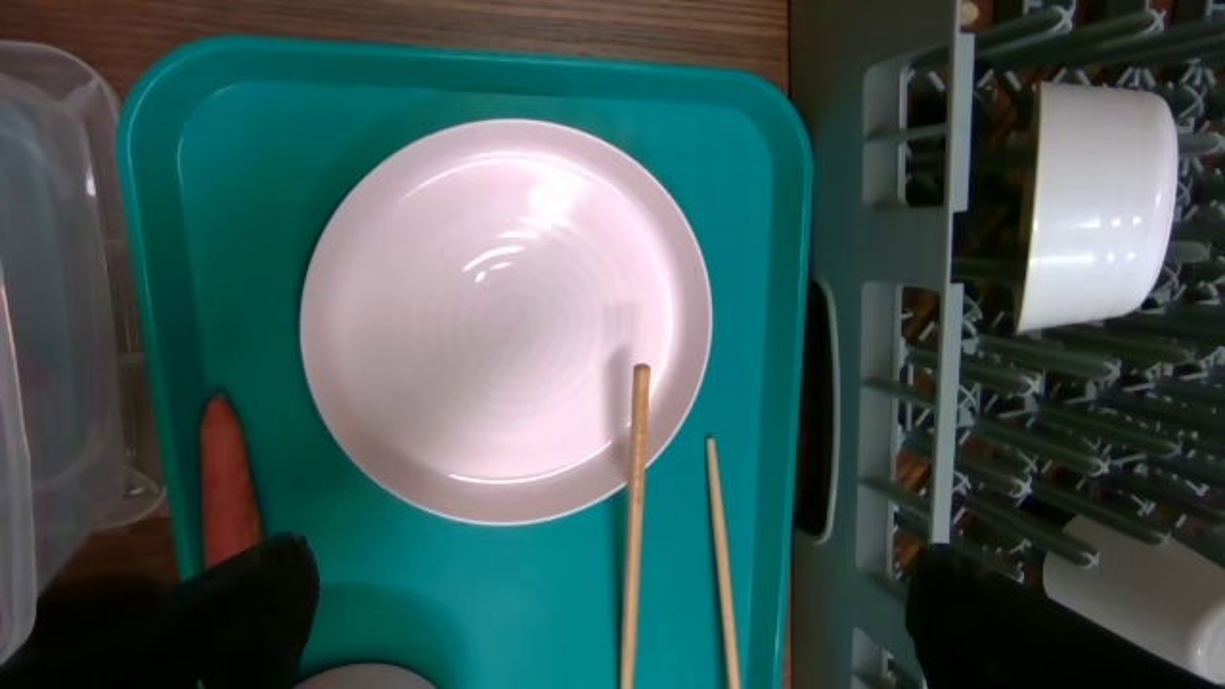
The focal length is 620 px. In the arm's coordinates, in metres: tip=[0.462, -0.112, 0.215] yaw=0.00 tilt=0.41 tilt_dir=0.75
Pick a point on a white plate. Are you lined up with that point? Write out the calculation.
White plate: at (508, 270)
Spot straight below the gripper: (474, 340)
Gap right in the image ≈ 0.017 m
Gap up in the image ≈ 0.033 m
Image right, in the arm's axes = (cos(yaw), sin(yaw)) = (cos(0.00), sin(0.00)) = (1.000, 0.000)
Image up, in the arm's axes = (-sin(yaw), cos(yaw)) = (0.000, 1.000)
Move = gap right × image right + gap up × image up = 0.017 × (1.000, 0.000) + 0.033 × (0.000, 1.000) = (0.017, 0.033) m
New position = tip + move = (0.462, -0.112) + (0.017, 0.033) = (0.479, -0.079) m
Length of the move = √(0.017² + 0.033²) = 0.037 m
Lined up (within 0.02 m)? 0.037 ≥ 0.02, so no
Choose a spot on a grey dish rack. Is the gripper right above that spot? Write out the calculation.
Grey dish rack: at (1005, 431)
Spot straight below the gripper: (474, 340)
Gap right in the image ≈ 0.312 m
Gap up in the image ≈ -0.064 m
Image right, in the arm's axes = (cos(yaw), sin(yaw)) = (cos(0.00), sin(0.00)) = (1.000, 0.000)
Image up, in the arm's axes = (-sin(yaw), cos(yaw)) = (0.000, 1.000)
Move = gap right × image right + gap up × image up = 0.312 × (1.000, 0.000) + (-0.064) × (0.000, 1.000) = (0.312, -0.064) m
New position = tip + move = (0.462, -0.112) + (0.312, -0.064) = (0.774, -0.176) m
Length of the move = √(0.312² + (-0.064)²) = 0.318 m
Lined up (within 0.02 m)? 0.318 ≥ 0.02, so no
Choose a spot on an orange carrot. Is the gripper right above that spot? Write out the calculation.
Orange carrot: at (232, 510)
Spot straight below the gripper: (474, 340)
Gap right in the image ≈ -0.105 m
Gap up in the image ≈ -0.068 m
Image right, in the arm's axes = (cos(yaw), sin(yaw)) = (cos(0.00), sin(0.00)) = (1.000, 0.000)
Image up, in the arm's axes = (-sin(yaw), cos(yaw)) = (0.000, 1.000)
Move = gap right × image right + gap up × image up = -0.105 × (1.000, 0.000) + (-0.068) × (0.000, 1.000) = (-0.105, -0.068) m
New position = tip + move = (0.462, -0.112) + (-0.105, -0.068) = (0.357, -0.180) m
Length of the move = √((-0.105)² + (-0.068)²) = 0.125 m
Lined up (within 0.02 m)? 0.125 ≥ 0.02, so no
